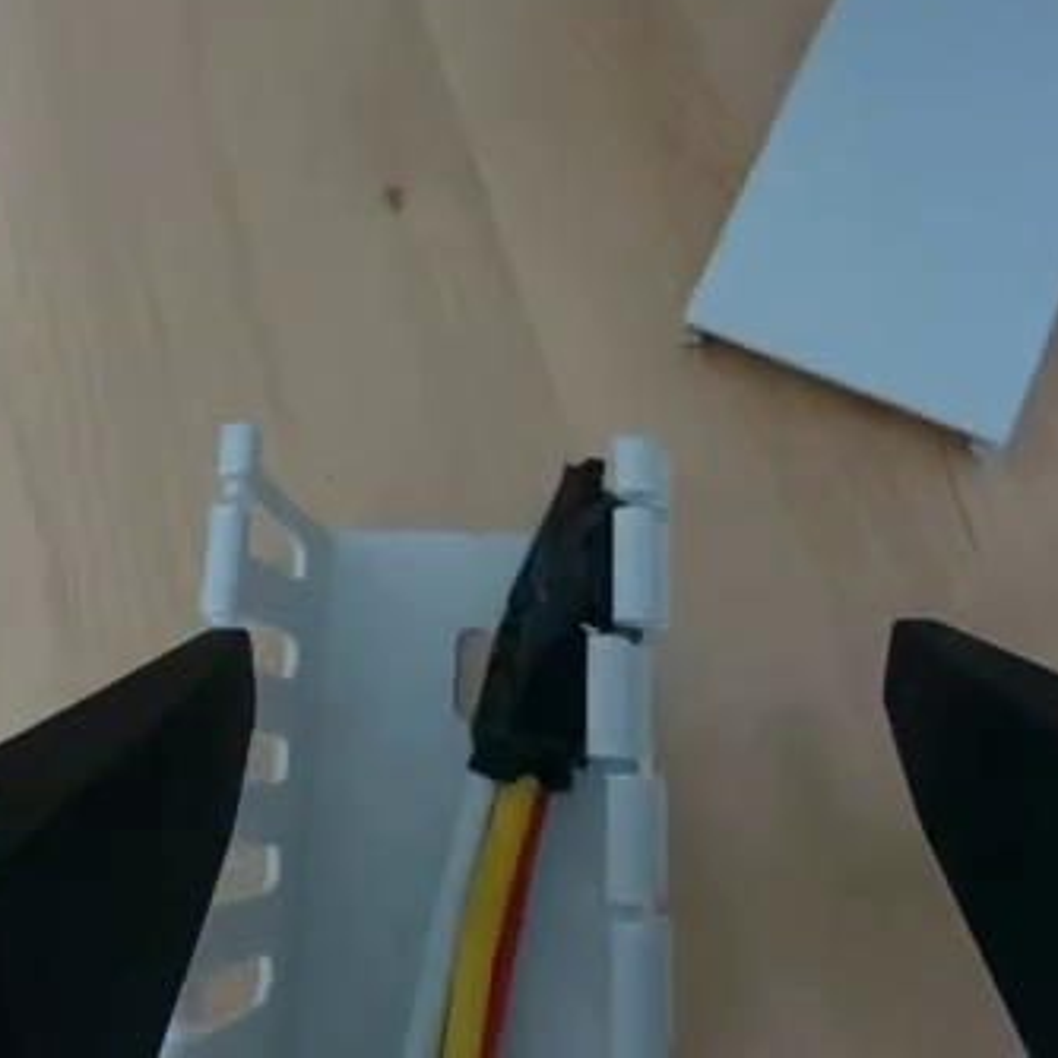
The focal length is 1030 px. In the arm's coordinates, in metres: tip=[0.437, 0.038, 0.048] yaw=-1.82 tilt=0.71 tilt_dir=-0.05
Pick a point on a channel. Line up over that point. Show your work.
Channel: pixel (400, 707)
Where the gripper would land: (585, 710)
Offset right in the image ≈ -0.029 m
Offset up in the image ≈ 0.003 m
Image right, in the arm's axes = (cos(yaw), sin(yaw)) = (cos(-1.82), sin(-1.82)) = (-0.247, -0.969)
Image up, in the arm's axes = (-sin(yaw), cos(yaw)) = (0.969, -0.247)
Move = offset right * image right + offset up * image up = -0.029 * (-0.247, -0.969) + 0.003 * (0.969, -0.247) = (0.010, 0.027) m
Target = tip + move = (0.437, 0.038) + (0.010, 0.027) = (0.447, 0.065) m
Length of the move = sqrt(0.010^2 + 0.027^2) = 0.029 m
Lined up before the move (within 0.02 m)? 0.029 >= 0.02, so no
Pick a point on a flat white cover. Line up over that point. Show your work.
Flat white cover: pixel (942, 153)
Where the gripper would land: (585, 710)
Offset right in the image ≈ 0.059 m
Offset up in the image ≈ 0.088 m
Image right, in the arm's axes = (cos(yaw), sin(yaw)) = (cos(-1.82), sin(-1.82)) = (-0.247, -0.969)
Image up, in the arm's axes = (-sin(yaw), cos(yaw)) = (0.969, -0.247)
Move = offset right * image right + offset up * image up = 0.059 * (-0.247, -0.969) + 0.088 * (0.969, -0.247) = (0.071, -0.079) m
Target = tip + move = (0.437, 0.038) + (0.071, -0.079) = (0.508, -0.041) m
Length of the move = sqrt(0.071^2 + (-0.079)^2) = 0.106 m
Lined up before the move (within 0.02 m)? 0.106 >= 0.02, so no
